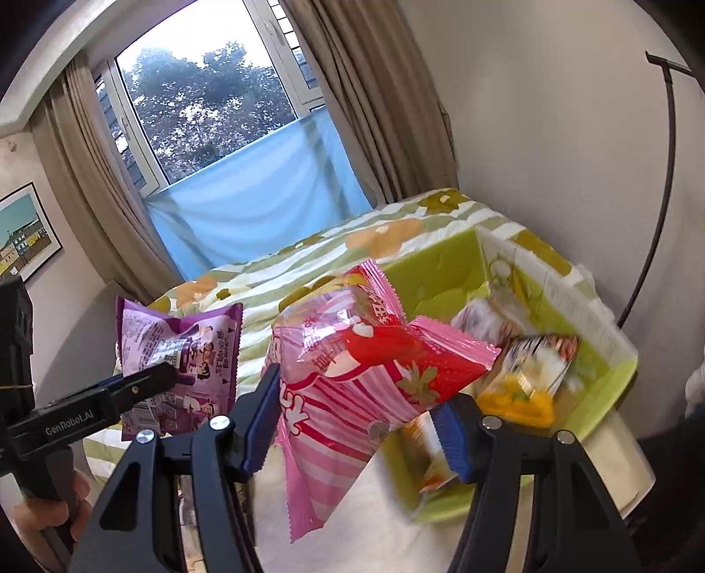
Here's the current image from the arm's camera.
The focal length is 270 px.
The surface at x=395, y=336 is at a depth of 9 cm.
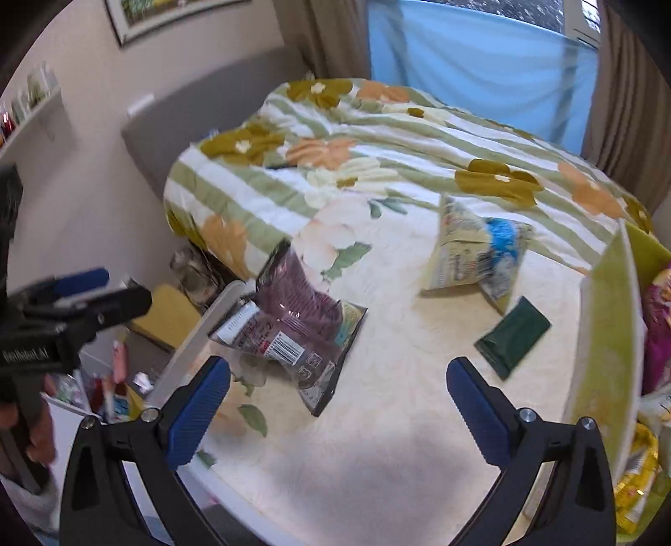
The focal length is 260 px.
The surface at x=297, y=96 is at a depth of 90 cm.
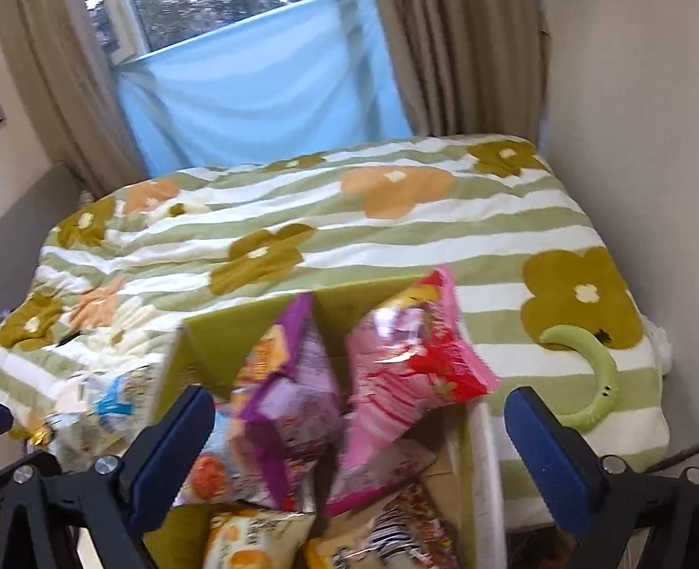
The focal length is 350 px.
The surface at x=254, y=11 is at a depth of 102 cm.
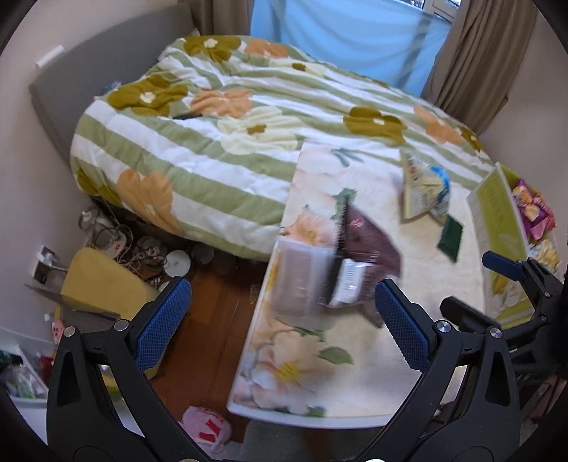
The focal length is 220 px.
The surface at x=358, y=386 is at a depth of 21 cm.
